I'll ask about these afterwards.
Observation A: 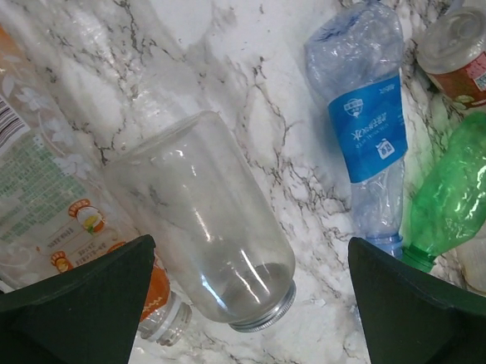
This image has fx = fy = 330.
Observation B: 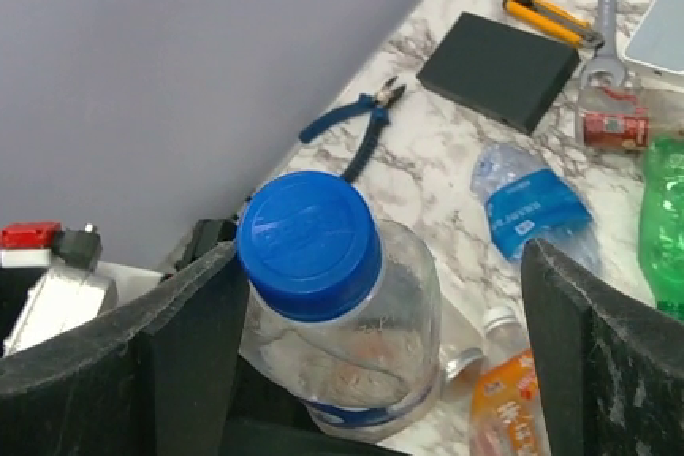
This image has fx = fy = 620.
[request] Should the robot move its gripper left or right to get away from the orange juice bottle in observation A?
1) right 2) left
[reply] 1
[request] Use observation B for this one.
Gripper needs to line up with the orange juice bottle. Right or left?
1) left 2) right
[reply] 2
